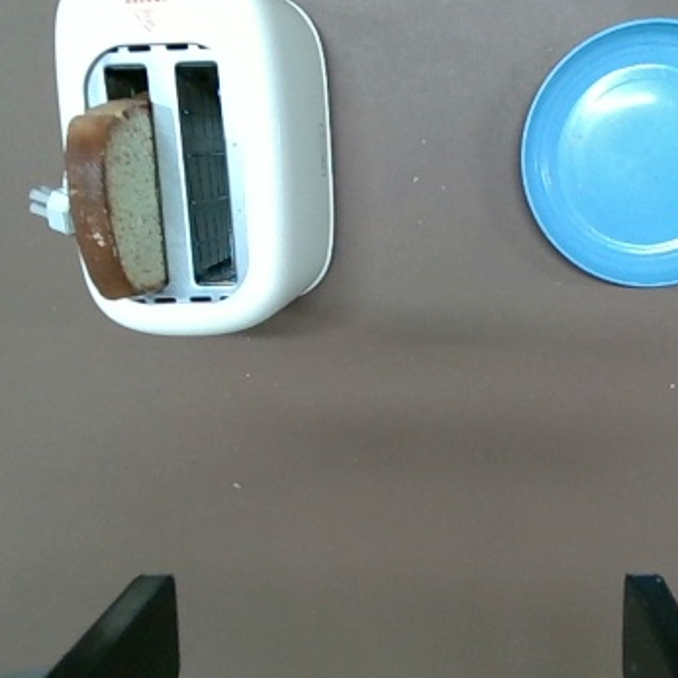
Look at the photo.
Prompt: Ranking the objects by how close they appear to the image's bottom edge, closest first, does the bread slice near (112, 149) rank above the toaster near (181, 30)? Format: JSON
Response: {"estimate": "yes"}

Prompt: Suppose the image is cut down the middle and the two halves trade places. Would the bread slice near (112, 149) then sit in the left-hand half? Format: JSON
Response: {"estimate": "no"}

